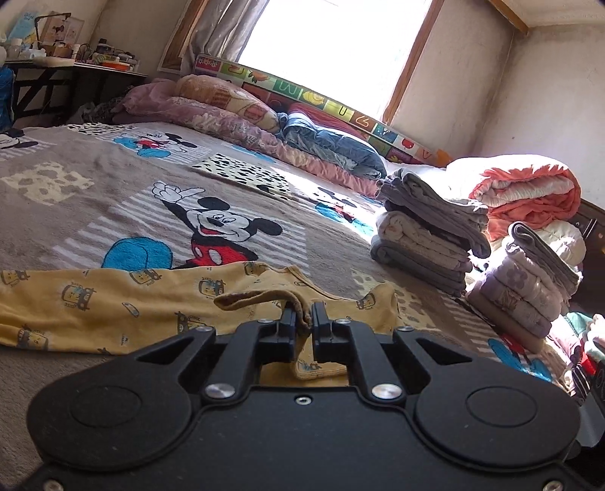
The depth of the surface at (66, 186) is 304 millimetres.
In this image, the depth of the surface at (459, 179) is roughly 1050 millimetres.
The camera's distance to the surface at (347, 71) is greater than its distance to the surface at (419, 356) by 1430 millimetres.
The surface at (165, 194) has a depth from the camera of 426 millimetres.
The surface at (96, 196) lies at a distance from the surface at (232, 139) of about 904 millimetres.
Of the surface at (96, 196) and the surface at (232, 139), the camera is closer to the surface at (96, 196).
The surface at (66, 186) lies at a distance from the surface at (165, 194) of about 175 millimetres.
